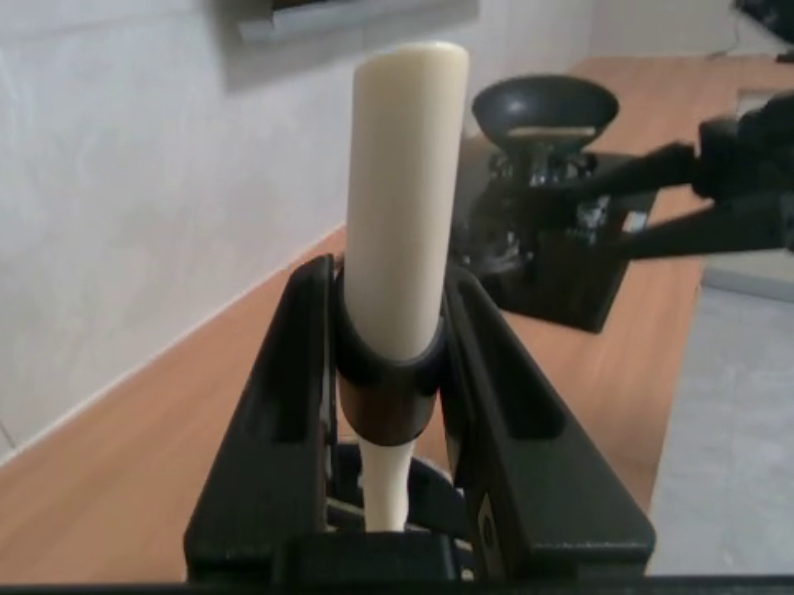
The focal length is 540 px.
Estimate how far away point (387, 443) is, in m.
0.109
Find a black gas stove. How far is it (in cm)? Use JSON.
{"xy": [551, 280], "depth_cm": 78.0}
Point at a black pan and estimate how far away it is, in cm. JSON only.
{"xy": [530, 104], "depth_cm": 105.4}
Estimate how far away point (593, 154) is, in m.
1.044
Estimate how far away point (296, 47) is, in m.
0.766
